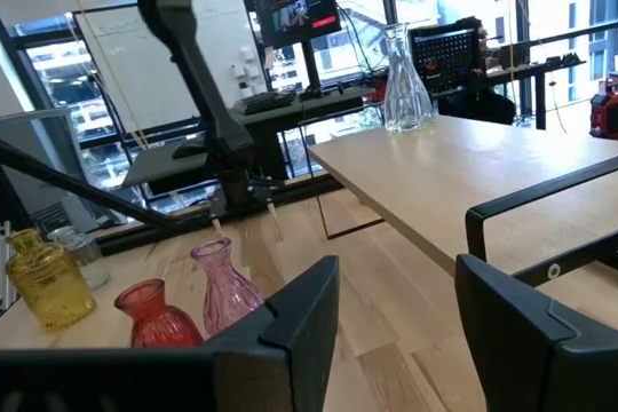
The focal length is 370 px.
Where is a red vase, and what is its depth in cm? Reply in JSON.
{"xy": [165, 327], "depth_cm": 29.6}
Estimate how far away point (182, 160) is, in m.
1.096
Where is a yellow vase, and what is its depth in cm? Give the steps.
Location: (42, 270)
Opposite edges: (16, 232), (75, 321)
Size in pixels = √((75 − 16)² + (321 − 232)²) = 107 px
Actual size ≈ 13.0 cm
Distance from the camera = focal length × actual size ÷ size in pixels = 370 × 13.0 ÷ 107 = 45.0 cm
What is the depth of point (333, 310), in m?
0.091
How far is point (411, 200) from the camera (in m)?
0.262
